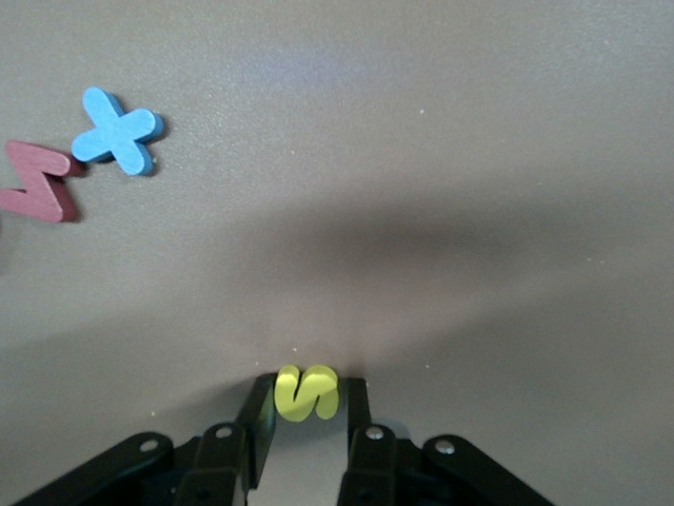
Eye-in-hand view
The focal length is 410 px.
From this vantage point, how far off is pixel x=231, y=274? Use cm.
15.1

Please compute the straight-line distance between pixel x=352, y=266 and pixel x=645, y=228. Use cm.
11.0

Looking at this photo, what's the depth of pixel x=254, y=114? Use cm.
14.1

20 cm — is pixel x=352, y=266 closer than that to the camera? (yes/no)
Yes.

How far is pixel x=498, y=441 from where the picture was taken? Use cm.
16.4

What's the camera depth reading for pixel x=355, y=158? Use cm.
14.4

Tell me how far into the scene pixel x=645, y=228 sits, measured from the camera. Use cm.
15.0

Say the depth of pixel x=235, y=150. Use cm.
14.3

